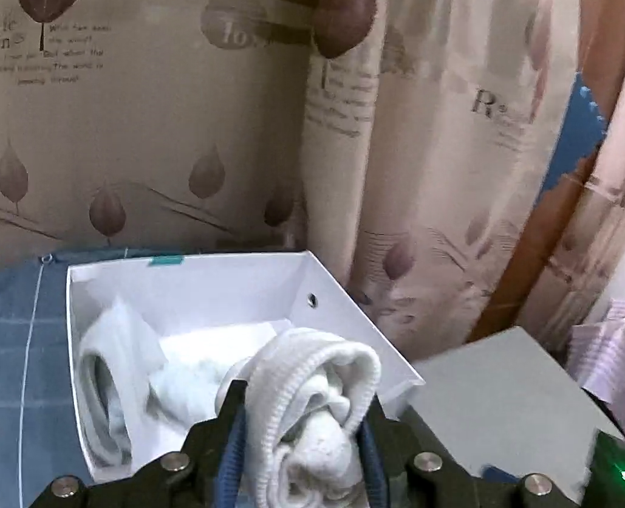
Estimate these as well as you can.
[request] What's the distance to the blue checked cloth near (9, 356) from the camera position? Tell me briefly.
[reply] Roughly 332 mm.
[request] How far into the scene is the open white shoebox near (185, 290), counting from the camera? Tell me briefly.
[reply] About 440 mm.
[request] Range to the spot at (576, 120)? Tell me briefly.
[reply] Roughly 726 mm from the viewpoint.
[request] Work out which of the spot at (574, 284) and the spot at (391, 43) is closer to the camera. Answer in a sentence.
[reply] Pretty sure it's the spot at (391, 43).
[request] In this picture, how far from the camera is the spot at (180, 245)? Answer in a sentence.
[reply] The camera is 603 mm from the spot at (180, 245).
